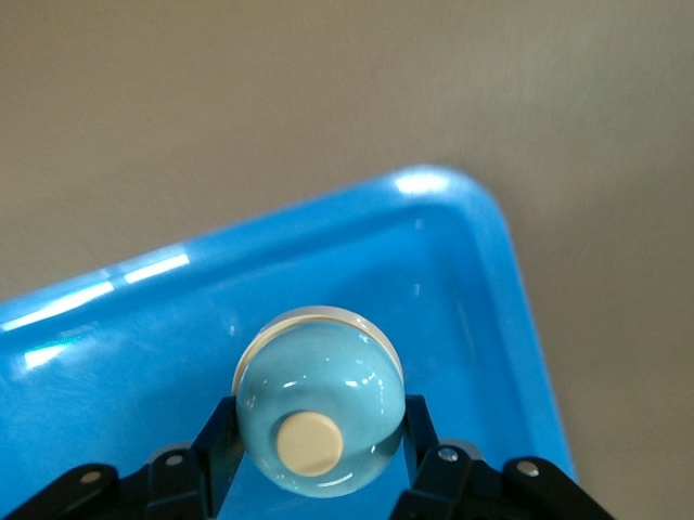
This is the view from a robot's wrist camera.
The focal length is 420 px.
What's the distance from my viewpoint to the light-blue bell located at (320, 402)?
123 millimetres
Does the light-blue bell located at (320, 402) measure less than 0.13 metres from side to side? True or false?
true
